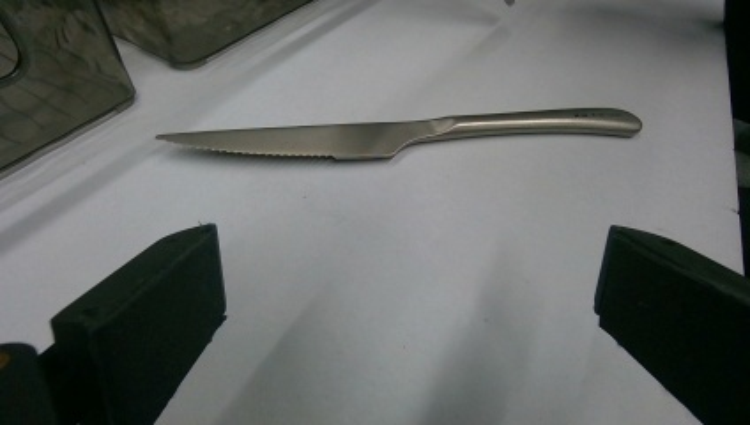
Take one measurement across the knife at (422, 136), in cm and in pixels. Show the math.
Real size: about 21.6 cm
Edge pixels: (208, 150), (641, 123)
Size in the image = sqrt((641 - 208)^2 + (150 - 123)^2) = 434 px
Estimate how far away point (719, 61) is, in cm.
27.3
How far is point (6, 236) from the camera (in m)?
0.131
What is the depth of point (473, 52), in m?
0.242
